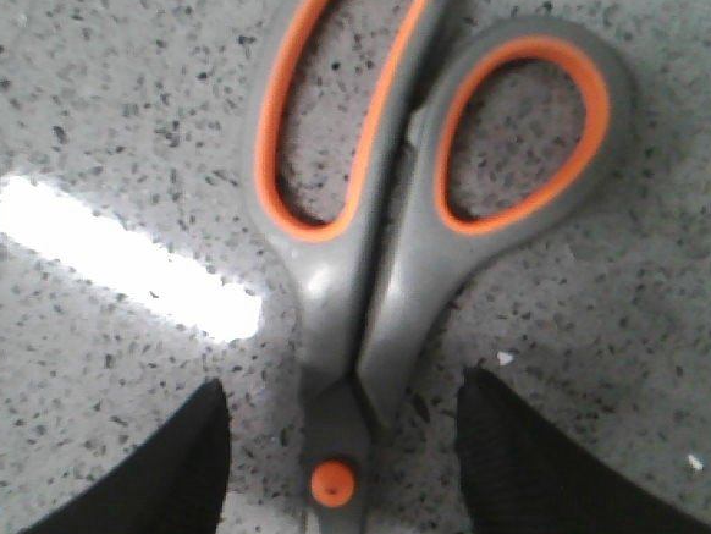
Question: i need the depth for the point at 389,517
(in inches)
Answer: 5.7 in

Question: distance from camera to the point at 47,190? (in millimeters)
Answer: 142 mm

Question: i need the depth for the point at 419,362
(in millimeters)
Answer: 141 mm

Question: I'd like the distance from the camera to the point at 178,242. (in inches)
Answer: 5.6 in

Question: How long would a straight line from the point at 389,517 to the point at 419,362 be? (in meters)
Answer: 0.038 m

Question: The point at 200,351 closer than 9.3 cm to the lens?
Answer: no

